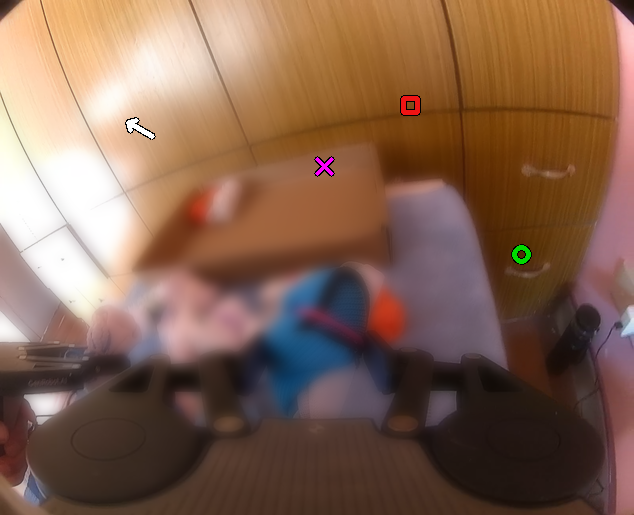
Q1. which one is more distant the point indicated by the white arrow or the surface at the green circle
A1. The surface at the green circle

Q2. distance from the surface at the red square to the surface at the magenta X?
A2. Approx. 0.155 metres

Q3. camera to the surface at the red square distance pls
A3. Approx. 0.343 metres

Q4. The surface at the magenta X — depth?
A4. Approx. 0.416 metres

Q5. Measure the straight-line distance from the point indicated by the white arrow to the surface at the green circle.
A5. Approx. 0.781 metres

